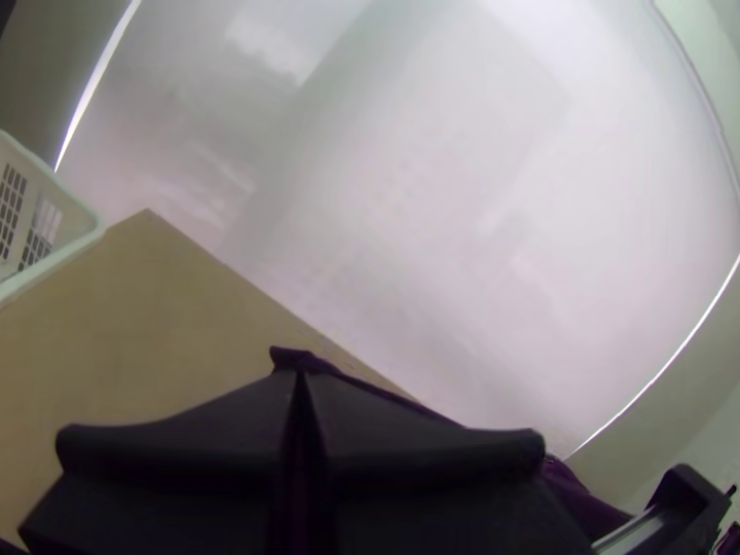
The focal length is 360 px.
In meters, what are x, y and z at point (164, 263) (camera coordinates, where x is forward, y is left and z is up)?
(0.498, 0.325, 0.024)

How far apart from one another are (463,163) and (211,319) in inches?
21.86

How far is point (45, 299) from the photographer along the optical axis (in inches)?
11.12

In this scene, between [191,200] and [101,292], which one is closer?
[101,292]

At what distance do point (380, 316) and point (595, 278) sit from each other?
1.889 feet

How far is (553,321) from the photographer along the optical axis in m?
0.831

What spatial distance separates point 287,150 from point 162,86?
32.3 cm

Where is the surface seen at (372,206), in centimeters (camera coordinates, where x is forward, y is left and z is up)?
(71.2, -0.8, 14.4)

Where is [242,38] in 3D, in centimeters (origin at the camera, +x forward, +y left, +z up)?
(56.5, 23.1, 49.0)

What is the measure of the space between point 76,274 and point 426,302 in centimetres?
68.1

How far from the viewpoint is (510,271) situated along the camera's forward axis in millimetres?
775

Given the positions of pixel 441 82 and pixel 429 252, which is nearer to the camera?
pixel 441 82

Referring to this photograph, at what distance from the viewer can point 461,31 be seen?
0.575 m

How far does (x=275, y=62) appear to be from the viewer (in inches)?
23.24

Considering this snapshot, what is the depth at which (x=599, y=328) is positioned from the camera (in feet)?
2.777

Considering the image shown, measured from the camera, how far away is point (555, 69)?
0.599m

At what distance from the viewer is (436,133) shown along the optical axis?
0.658 metres

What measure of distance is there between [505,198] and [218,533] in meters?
0.775

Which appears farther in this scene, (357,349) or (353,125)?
(357,349)

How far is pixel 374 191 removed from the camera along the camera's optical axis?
702 mm

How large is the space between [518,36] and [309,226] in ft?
2.054
